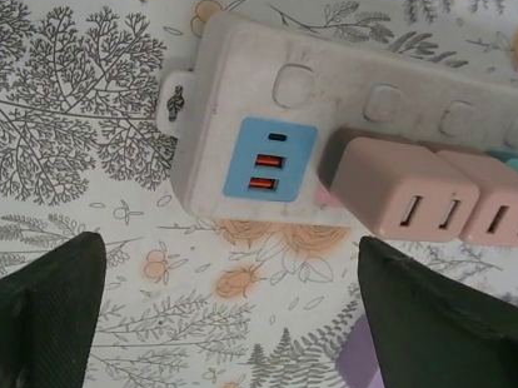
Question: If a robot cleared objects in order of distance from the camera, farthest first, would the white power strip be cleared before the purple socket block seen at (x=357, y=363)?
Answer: no

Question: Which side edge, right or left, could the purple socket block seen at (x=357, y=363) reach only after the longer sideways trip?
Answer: left

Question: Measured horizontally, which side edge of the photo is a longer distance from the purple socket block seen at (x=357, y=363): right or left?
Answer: left

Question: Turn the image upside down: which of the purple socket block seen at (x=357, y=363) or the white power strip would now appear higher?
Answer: the purple socket block

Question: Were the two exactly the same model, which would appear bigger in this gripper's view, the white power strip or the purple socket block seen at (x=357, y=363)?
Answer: the white power strip

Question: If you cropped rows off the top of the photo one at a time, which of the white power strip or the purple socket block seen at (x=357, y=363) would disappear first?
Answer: the white power strip

